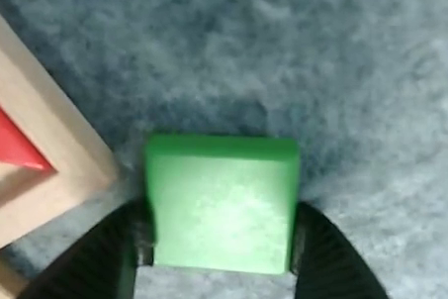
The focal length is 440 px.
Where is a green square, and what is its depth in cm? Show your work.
Position in the image: (221, 192)
Edge pixels: (149, 200), (294, 207)
Apparent size = √((294 − 149)² + (207 − 200)²) = 145 px
Real size ≈ 3.4 cm
Distance from the camera = focal length × real size / apparent size = 440 × 3.4 / 145 = 10.3 cm
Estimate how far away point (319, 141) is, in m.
0.11
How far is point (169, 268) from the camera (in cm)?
12.9
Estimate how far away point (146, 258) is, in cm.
10.9
